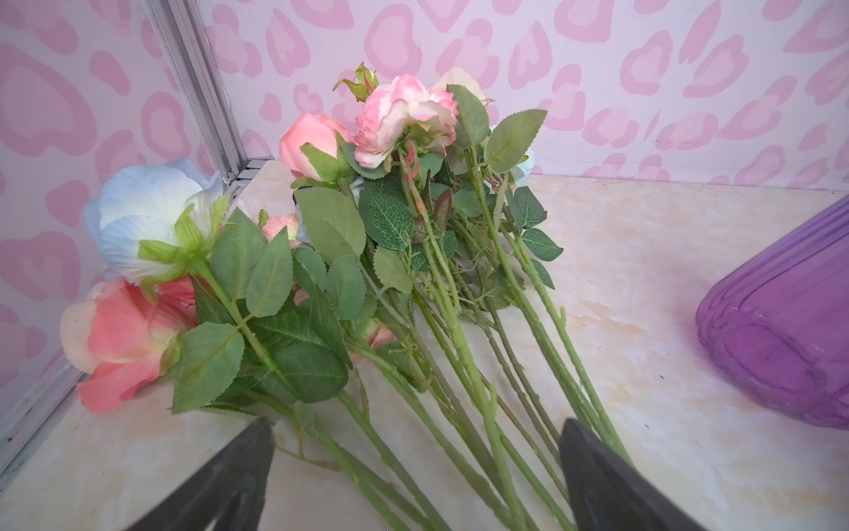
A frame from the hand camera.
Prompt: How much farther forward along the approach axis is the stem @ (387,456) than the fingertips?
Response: 3.9 centimeters

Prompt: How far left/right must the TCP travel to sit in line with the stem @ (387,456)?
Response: left by 1.5 centimeters

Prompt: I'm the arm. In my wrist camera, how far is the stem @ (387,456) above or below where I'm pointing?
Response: down by 7.3 centimeters

